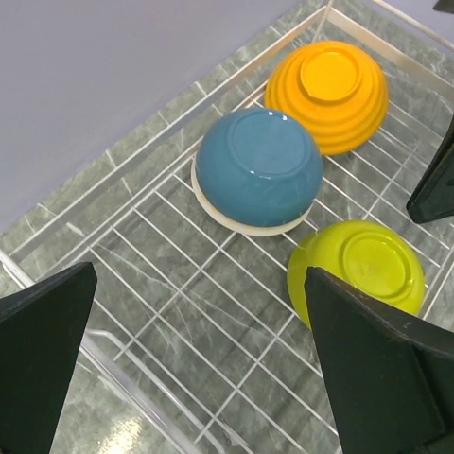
I'd like the distance from the camera to the yellow-orange ribbed bowl at pixel (329, 84). (in millimetres) No need to be exact.
around 343mm
Along the approach axis only, how far from the fingertips to the lime green bowl at pixel (362, 253)? (in millimetres) No need to be exact.
around 88mm
Need to know: does aligning with the lime green bowl at pixel (362, 253) require a leftward move of the jaws? Yes or no?
no
